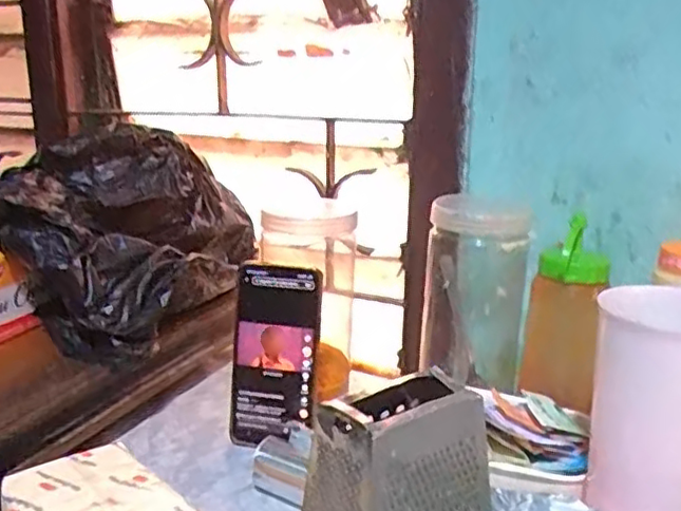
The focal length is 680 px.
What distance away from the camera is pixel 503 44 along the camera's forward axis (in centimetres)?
63.3

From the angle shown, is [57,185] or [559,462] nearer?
[559,462]

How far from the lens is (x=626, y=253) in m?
0.640

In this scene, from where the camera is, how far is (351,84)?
2.670 feet

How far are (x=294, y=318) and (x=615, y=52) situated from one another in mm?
356

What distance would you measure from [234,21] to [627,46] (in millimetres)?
433

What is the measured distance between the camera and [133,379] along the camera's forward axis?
2.025ft

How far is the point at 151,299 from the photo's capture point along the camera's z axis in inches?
24.29

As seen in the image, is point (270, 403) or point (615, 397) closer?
point (615, 397)

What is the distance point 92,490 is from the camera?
42.4 centimetres

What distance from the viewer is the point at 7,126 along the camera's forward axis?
1.047 meters

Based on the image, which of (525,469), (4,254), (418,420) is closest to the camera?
(418,420)

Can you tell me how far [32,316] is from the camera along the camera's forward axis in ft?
2.112

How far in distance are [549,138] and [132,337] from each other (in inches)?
16.47

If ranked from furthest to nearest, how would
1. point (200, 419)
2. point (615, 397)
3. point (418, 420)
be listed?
point (200, 419), point (615, 397), point (418, 420)

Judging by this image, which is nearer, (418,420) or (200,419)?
(418,420)

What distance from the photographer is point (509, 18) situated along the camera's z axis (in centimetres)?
62.4

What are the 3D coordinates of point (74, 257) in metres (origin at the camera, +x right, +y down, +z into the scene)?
(-0.229, 0.001, 0.573)

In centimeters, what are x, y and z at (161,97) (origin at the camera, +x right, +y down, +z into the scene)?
(-22.8, -20.0, 85.4)

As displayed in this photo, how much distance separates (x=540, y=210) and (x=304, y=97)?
33.2 cm

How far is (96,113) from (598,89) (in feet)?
2.048

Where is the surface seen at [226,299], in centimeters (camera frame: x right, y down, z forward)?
(-12.4, 4.7, 73.1)

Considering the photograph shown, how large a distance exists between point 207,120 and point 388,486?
1.998 feet
